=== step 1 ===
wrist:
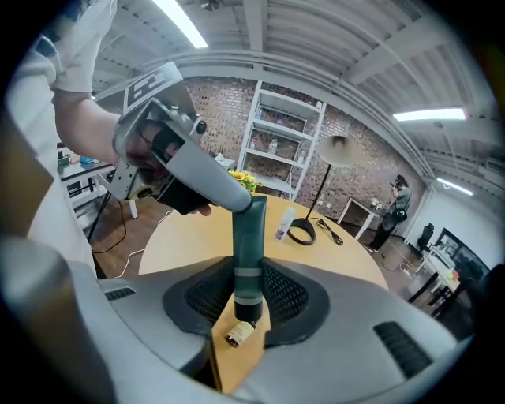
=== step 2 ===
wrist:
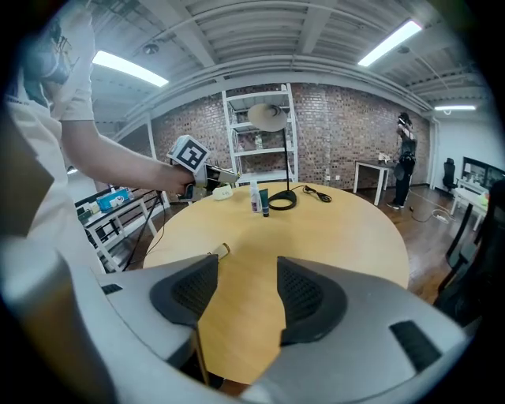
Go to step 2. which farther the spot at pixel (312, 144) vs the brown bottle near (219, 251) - The spot at pixel (312, 144).
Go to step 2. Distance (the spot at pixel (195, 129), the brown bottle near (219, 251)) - 2.817m.
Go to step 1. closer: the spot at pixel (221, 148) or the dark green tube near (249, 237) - The dark green tube near (249, 237).
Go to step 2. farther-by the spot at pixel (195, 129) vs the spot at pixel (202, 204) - 1.583m.
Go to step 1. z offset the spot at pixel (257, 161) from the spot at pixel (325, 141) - 1.966m.
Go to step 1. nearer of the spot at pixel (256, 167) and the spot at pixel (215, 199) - The spot at pixel (215, 199).
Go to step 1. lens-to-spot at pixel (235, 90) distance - 1.824m.
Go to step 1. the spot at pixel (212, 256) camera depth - 0.313m.
